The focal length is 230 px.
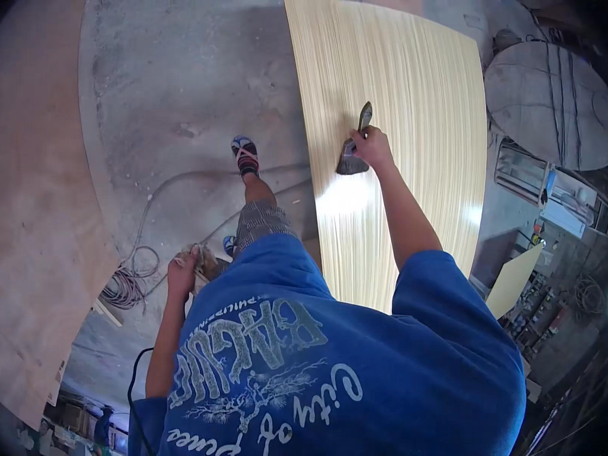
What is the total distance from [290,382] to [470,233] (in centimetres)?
109.3

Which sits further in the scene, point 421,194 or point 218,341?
point 421,194

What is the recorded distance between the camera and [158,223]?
1172mm

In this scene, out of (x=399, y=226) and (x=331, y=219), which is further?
(x=331, y=219)

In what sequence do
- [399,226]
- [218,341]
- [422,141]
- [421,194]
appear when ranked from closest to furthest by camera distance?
1. [218,341]
2. [399,226]
3. [422,141]
4. [421,194]

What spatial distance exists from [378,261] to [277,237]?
0.403m

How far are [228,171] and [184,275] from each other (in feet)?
2.623

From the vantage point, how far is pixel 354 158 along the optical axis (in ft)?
1.945

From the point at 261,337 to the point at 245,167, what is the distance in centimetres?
100.2

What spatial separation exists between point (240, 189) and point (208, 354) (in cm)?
105.5

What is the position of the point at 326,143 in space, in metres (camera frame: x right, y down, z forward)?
(0.059, -0.221, 0.580)

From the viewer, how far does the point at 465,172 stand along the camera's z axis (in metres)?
0.759

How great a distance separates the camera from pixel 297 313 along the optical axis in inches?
11.04

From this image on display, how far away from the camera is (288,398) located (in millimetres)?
162

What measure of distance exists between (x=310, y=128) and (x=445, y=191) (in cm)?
56.5

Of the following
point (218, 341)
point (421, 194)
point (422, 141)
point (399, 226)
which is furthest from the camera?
point (421, 194)

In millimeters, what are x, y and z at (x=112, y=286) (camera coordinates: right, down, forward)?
(-1387, 422, 1229)

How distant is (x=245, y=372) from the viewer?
193 mm

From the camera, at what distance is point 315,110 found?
1.762ft

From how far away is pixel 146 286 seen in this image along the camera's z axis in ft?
4.276

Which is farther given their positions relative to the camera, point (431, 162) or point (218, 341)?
point (431, 162)

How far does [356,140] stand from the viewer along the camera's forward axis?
49.9cm

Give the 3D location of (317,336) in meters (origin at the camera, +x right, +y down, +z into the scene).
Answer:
(0.016, 0.119, 0.236)
